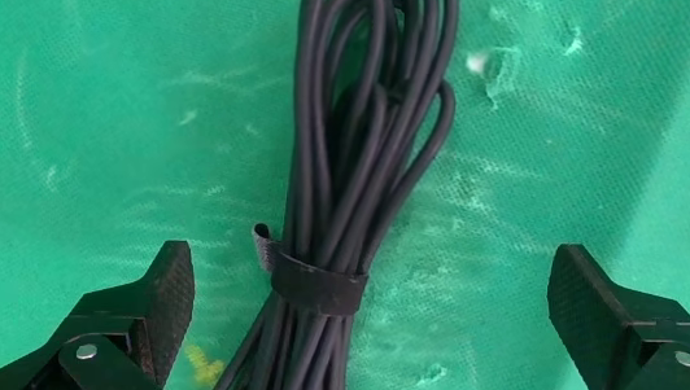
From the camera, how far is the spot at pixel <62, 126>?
17.6 cm
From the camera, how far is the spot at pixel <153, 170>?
17.8 cm
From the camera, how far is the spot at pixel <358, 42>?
16.7 cm
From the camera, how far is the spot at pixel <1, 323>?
18.7 cm
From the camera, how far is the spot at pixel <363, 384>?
19.3 cm
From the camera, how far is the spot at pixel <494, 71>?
17.7 cm
